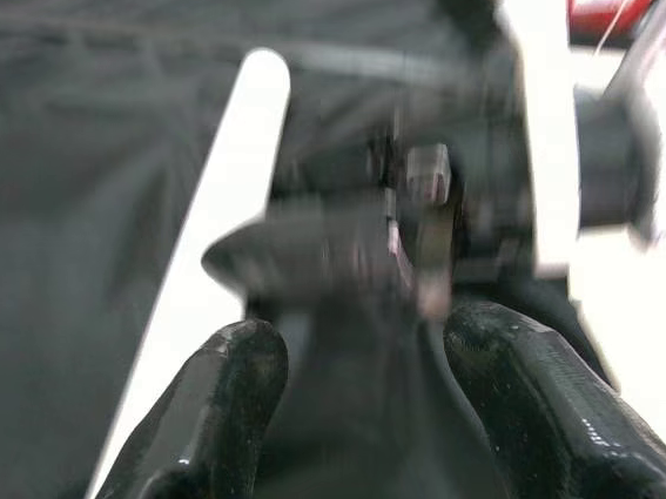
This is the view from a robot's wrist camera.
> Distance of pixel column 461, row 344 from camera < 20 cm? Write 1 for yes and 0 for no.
1
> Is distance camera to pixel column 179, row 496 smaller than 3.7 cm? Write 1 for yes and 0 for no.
0
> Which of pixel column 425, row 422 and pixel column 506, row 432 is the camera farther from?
pixel column 425, row 422
